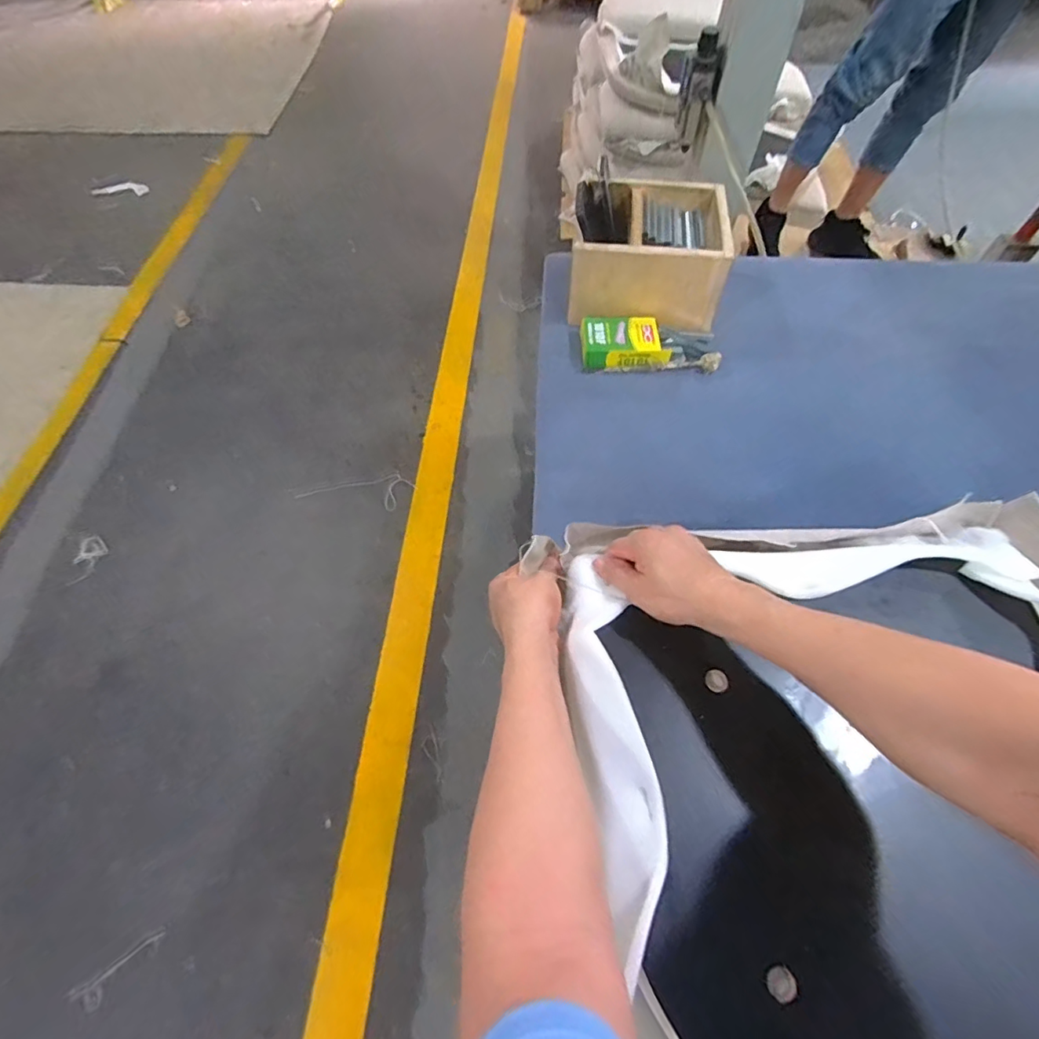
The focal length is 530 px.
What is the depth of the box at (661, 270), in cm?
81.7
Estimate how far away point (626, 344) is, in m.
0.772
